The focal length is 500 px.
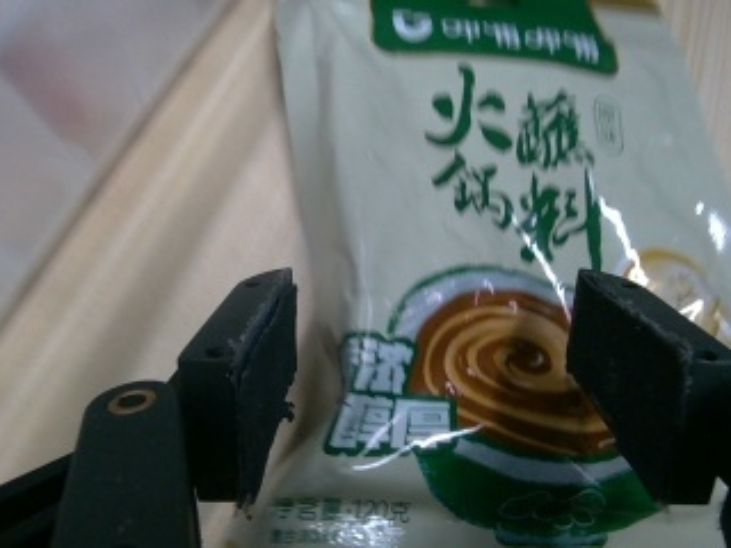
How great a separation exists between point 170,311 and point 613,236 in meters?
0.11

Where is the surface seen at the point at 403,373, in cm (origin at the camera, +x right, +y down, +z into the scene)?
(0.8, 2.0, 10.1)

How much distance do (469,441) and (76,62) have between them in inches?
4.21

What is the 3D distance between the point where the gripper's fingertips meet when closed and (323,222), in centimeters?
3.5

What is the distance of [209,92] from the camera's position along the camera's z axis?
14.3 centimetres

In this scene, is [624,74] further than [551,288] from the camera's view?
Yes

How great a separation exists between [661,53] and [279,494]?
0.17 meters

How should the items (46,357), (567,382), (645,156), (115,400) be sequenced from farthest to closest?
(645,156)
(46,357)
(567,382)
(115,400)

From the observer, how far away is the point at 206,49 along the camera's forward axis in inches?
5.87

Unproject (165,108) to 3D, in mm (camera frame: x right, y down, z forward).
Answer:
(-55, -46, 140)

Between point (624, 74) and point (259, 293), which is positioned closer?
point (259, 293)

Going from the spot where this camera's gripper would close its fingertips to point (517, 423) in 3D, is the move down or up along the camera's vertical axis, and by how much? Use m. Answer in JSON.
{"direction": "down", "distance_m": 0.022}

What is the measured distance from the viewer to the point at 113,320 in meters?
0.12

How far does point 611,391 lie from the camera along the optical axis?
78 millimetres

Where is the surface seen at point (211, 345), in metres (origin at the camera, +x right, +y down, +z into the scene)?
(-0.021, 0.010, 0.069)

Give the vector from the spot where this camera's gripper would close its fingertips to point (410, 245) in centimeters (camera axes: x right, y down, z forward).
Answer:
(-0.5, -1.4, 0.2)

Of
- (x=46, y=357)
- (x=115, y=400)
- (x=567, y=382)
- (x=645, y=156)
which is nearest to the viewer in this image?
(x=115, y=400)

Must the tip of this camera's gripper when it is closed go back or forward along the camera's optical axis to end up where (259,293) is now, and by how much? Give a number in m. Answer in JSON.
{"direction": "back", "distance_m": 0.028}

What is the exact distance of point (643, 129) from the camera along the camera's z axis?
0.14m

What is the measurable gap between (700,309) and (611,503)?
0.06 meters

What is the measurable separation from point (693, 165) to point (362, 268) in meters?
0.10

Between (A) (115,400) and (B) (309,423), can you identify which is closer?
(A) (115,400)

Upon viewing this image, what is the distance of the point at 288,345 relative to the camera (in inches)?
3.57

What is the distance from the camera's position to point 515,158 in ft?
0.41

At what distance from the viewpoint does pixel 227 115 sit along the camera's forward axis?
13.9cm

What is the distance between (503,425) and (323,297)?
0.05m

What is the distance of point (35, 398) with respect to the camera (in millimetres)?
107
